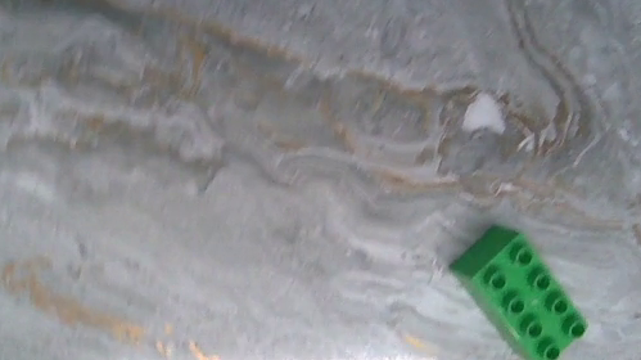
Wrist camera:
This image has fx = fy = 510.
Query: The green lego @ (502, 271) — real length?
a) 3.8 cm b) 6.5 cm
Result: b
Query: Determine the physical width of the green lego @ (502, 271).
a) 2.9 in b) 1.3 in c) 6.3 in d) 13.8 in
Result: b
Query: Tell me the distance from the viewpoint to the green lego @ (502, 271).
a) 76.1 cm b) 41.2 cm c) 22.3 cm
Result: c
